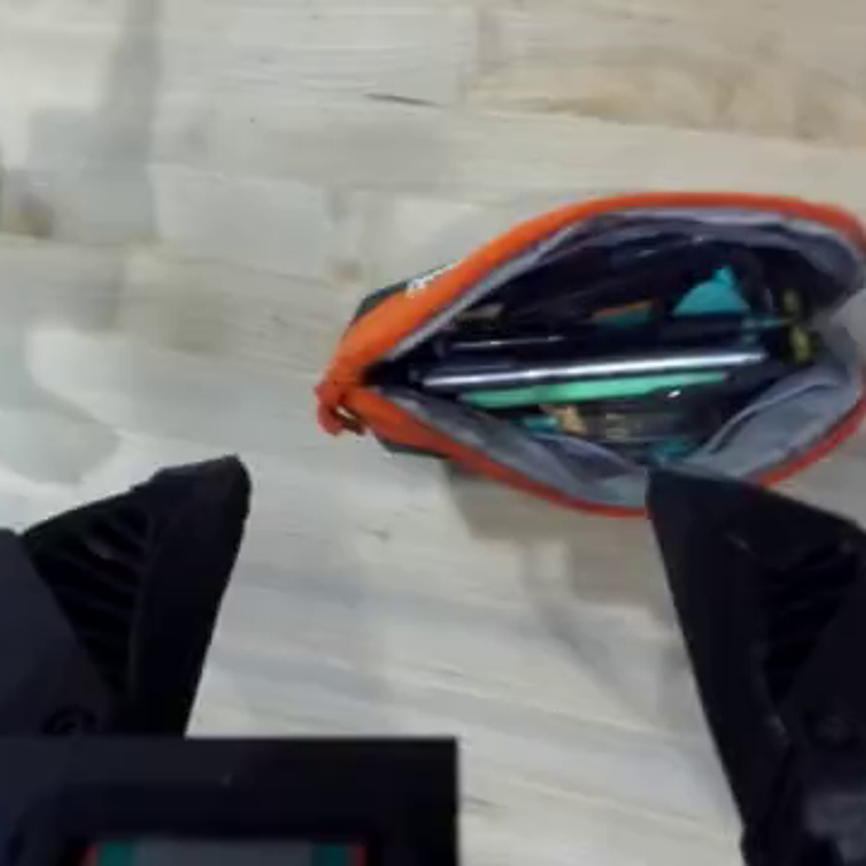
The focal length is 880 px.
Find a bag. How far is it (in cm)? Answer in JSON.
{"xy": [388, 340], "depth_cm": 33.9}
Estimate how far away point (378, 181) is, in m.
0.43
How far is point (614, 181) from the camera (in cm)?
40.5
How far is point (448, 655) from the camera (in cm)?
43.5
